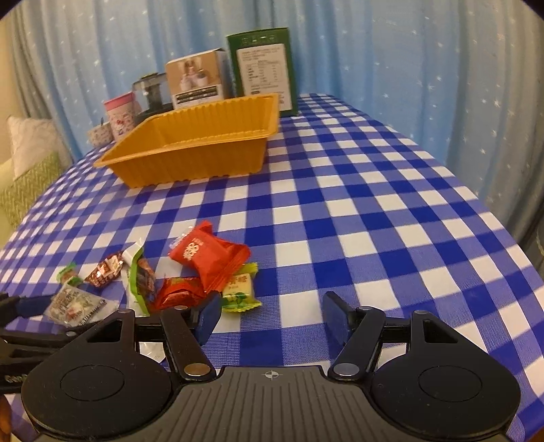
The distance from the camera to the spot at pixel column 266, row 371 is 57 mm.
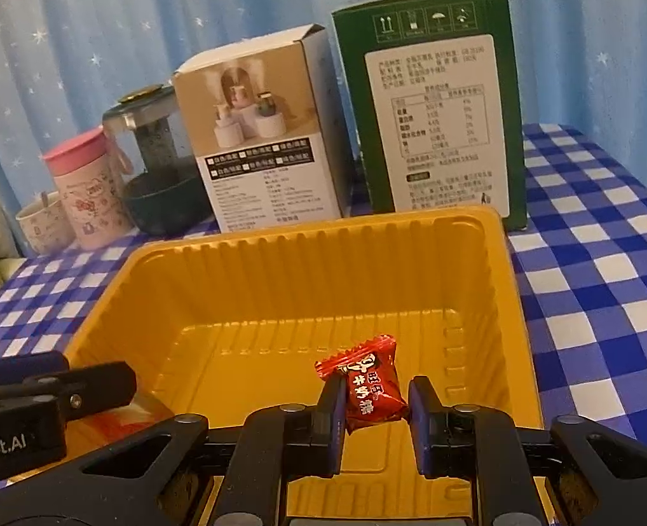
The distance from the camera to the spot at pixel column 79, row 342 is 281 mm.
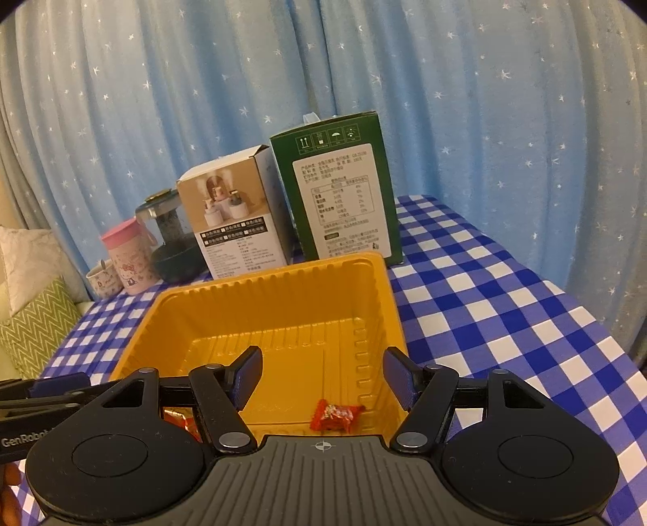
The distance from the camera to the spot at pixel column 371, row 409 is 230 mm.
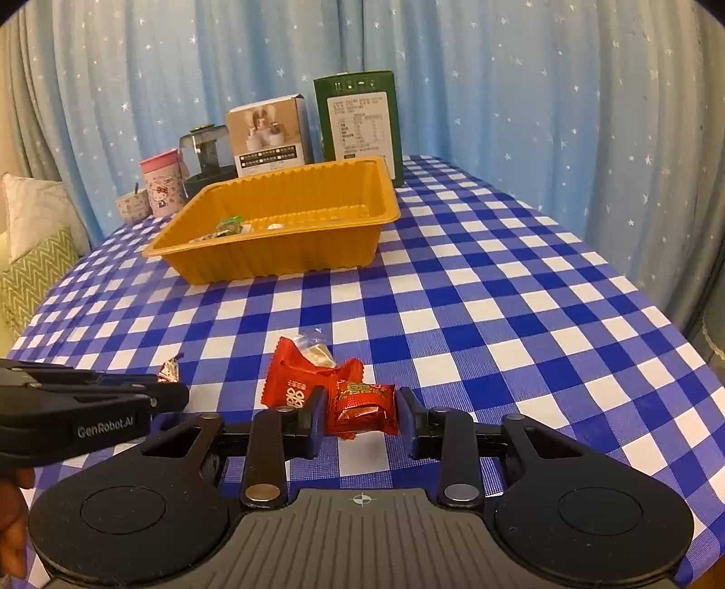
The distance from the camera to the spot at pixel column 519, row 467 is 65 mm.
